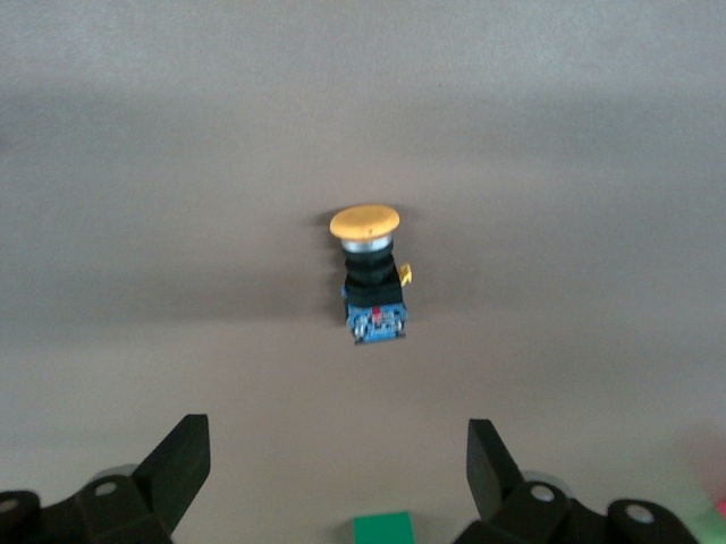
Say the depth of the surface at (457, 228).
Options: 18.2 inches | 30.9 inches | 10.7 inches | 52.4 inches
10.7 inches

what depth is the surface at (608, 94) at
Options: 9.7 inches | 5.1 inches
9.7 inches

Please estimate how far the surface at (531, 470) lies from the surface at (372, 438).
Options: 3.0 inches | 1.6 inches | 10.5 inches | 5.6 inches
5.6 inches

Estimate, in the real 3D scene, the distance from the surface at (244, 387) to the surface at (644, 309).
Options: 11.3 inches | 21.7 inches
11.3 inches

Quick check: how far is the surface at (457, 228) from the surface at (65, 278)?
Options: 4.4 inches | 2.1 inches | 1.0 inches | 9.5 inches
9.5 inches

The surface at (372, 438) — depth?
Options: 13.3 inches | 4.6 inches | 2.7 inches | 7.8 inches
13.3 inches

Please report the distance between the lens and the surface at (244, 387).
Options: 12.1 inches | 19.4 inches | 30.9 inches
12.1 inches

